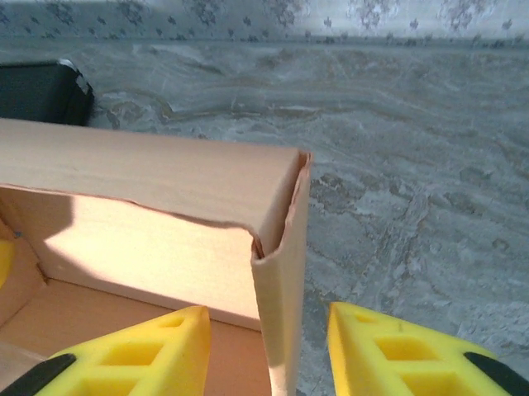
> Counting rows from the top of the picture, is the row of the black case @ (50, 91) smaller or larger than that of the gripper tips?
Smaller
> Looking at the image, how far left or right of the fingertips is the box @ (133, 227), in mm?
Left: 56 millimetres
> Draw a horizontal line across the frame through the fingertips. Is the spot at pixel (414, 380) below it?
Yep
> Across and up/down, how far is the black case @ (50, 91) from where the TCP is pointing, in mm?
Left: 247 millimetres and up: 27 millimetres
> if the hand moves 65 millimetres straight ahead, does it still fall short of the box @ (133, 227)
Nope
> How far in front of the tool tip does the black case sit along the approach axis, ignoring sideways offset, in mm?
~316 millimetres
